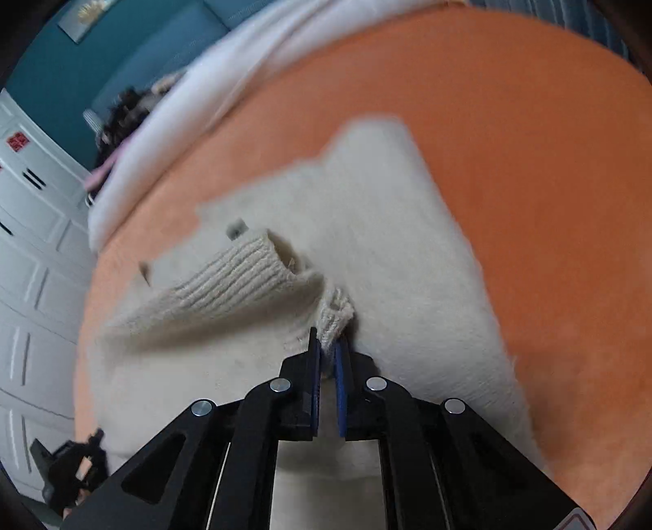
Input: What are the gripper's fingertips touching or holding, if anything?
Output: The fingertips are at the ribbed edge of the cream knit garment and seem to be pinching it.
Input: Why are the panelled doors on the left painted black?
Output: The panelled doors on the left are actually white, with dark handles.
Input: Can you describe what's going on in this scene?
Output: A black two-fingered gripper is reaching over a cream knitted garment laid on an orange surface. A rolled white fabric edge runs behind it, and in the background there are white panelled doors, a teal wall and a blue padded piece of furniture with dark and pink items near it.
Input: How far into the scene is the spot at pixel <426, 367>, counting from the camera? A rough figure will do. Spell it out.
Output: ninety-five millimetres
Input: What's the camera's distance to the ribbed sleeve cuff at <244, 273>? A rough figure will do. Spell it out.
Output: one hundred thirty-two millimetres
